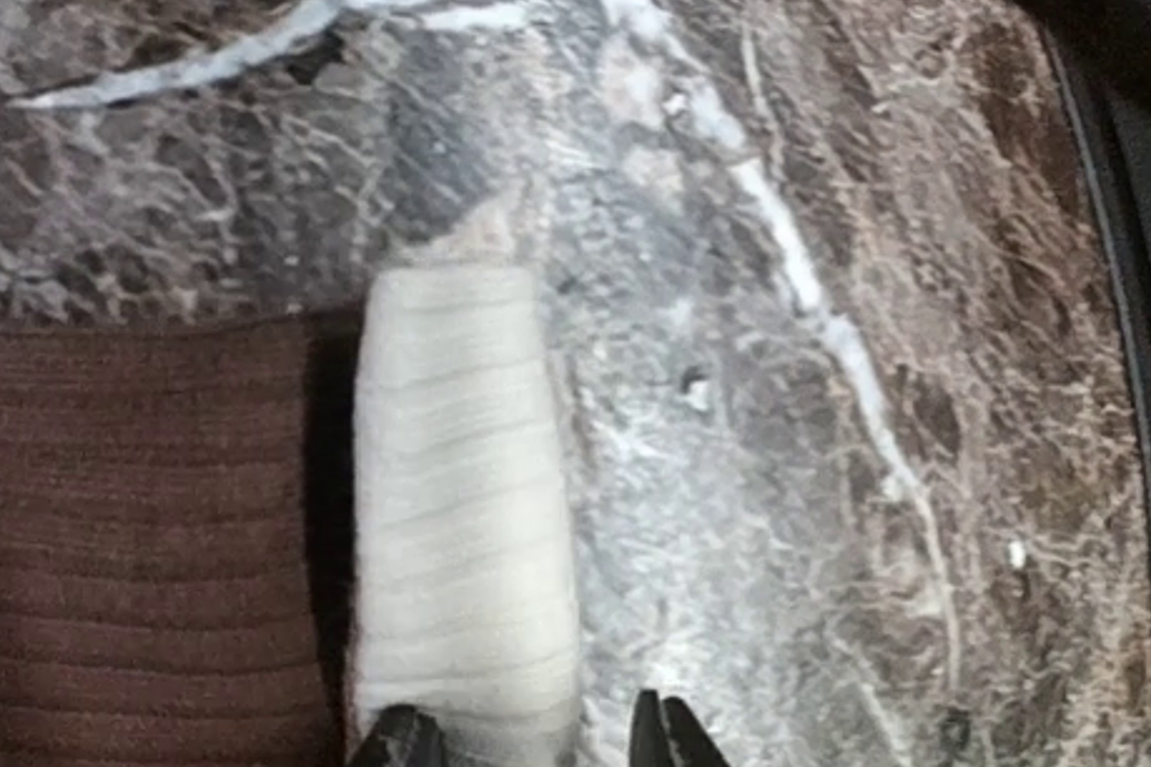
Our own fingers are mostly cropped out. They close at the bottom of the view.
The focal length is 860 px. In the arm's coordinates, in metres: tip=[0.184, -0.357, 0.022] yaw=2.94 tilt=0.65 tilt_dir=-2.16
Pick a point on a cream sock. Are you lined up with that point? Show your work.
Cream sock: at (465, 507)
Where the gripper would land if lowered vertically: (538, 737)
Error right in the image: about -0.009 m
Error up in the image: about 0.030 m
Image right, in the arm's axes = (cos(yaw), sin(yaw)) = (cos(2.94), sin(2.94)) = (-0.980, 0.200)
Image up, in the arm's axes = (-sin(yaw), cos(yaw)) = (-0.200, -0.980)
Move = error right * image right + error up * image up = -0.009 * (-0.980, 0.200) + 0.030 * (-0.200, -0.980) = (0.003, -0.031) m
Goal = tip + move = (0.184, -0.357) + (0.003, -0.031) = (0.187, -0.388) m
Distance to move = sqrt(0.003^2 + (-0.031)^2) = 0.031 m
Lined up (within 0.02 m)? 0.031 >= 0.02, so no
